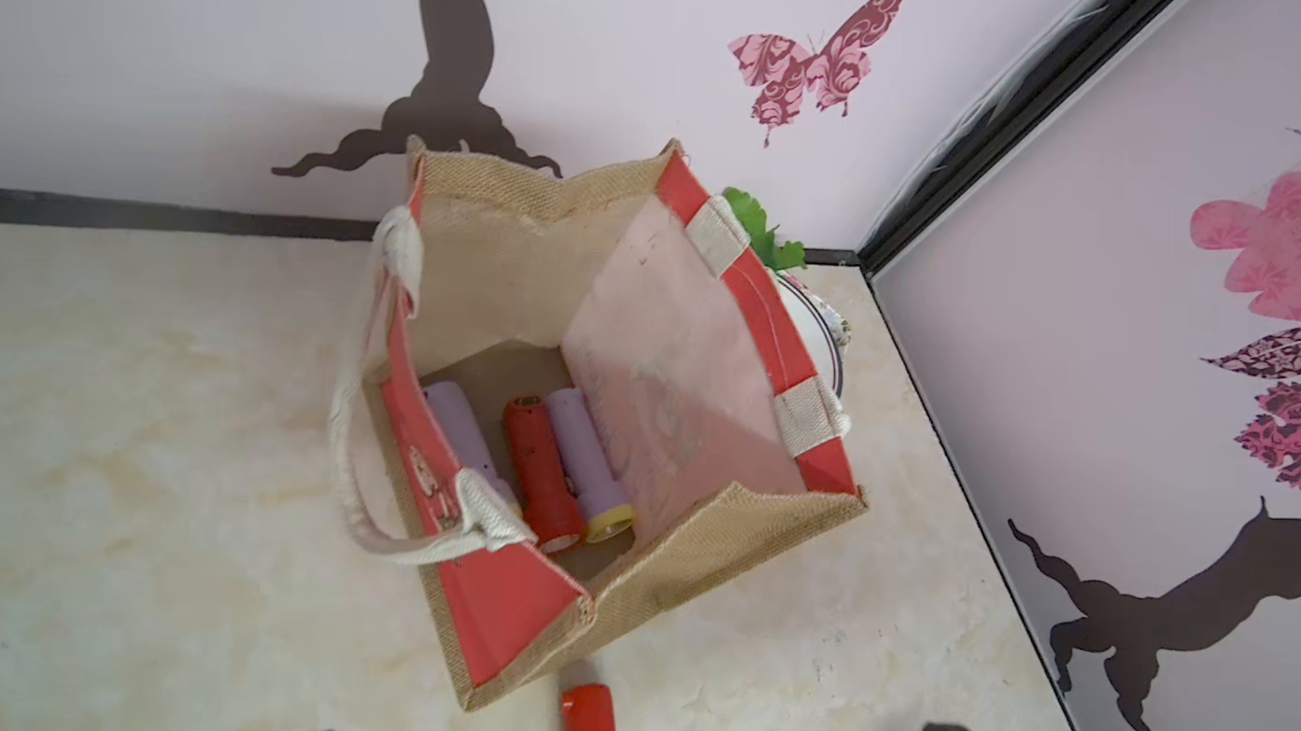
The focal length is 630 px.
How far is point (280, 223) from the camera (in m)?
0.54
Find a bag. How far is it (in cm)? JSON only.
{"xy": [599, 280], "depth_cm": 49.6}
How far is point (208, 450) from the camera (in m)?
0.43
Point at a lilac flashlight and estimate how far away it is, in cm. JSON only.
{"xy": [605, 505], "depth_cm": 50.1}
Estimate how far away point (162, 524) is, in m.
0.40
